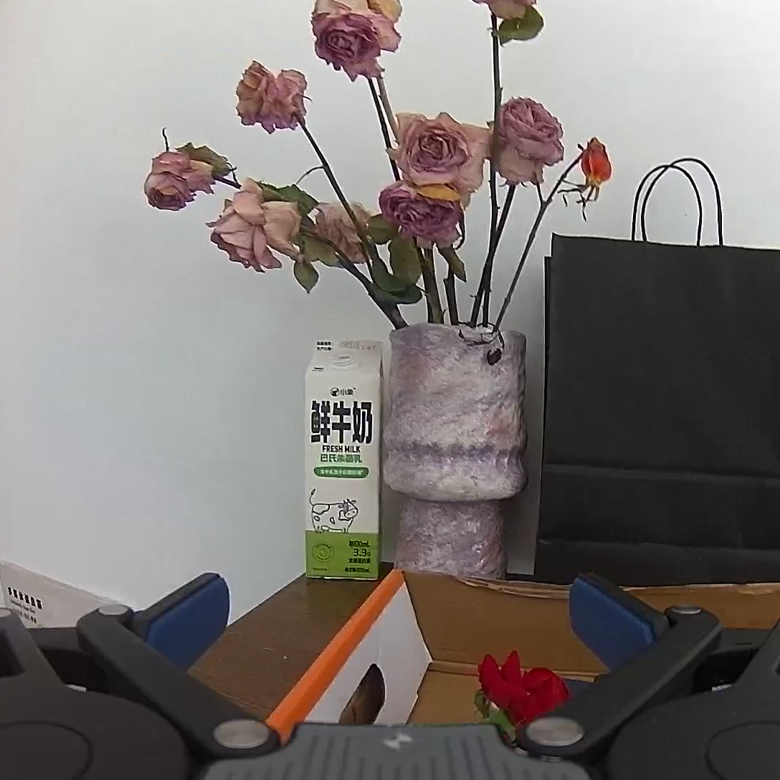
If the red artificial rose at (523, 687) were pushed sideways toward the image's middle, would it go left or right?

left

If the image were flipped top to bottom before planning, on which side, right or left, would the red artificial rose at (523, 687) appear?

right

